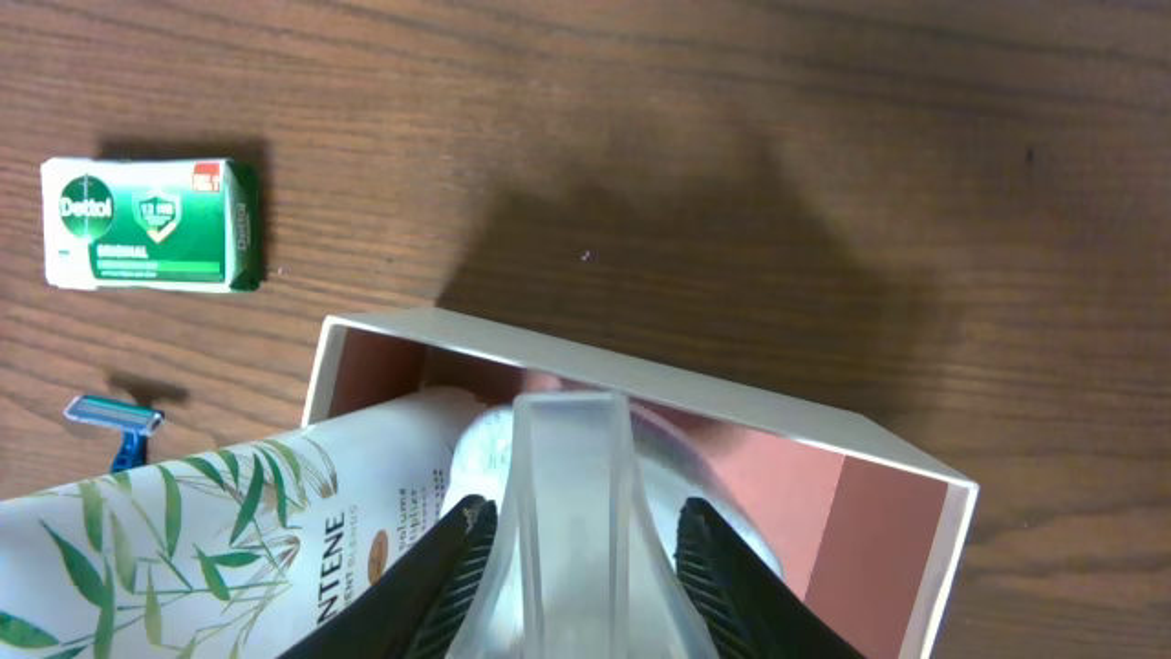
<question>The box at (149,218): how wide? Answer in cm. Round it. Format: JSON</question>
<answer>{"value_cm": 5}</answer>
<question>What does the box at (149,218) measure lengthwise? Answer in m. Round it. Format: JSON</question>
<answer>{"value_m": 0.09}</answer>
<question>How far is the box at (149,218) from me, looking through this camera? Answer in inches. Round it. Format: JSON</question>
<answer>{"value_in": 10}</answer>
